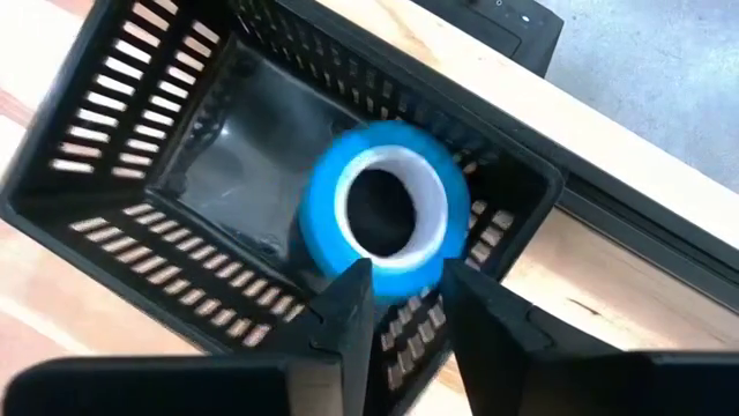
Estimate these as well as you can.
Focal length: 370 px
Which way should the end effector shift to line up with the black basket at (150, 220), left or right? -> Left.
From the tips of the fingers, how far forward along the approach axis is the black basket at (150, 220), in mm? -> Approximately 49 mm.
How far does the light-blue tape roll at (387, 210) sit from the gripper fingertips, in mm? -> Approximately 58 mm.
